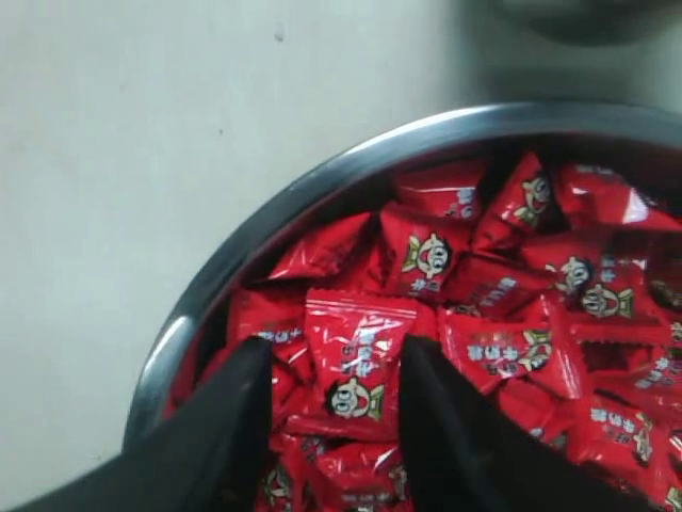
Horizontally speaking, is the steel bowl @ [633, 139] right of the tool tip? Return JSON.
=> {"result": true}
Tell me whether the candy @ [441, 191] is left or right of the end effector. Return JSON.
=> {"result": "right"}
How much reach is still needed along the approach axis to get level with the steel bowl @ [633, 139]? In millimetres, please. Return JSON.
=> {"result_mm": 31}
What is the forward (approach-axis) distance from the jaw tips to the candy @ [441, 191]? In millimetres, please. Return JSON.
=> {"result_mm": 44}
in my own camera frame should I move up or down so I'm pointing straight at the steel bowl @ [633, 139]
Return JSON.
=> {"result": "up"}
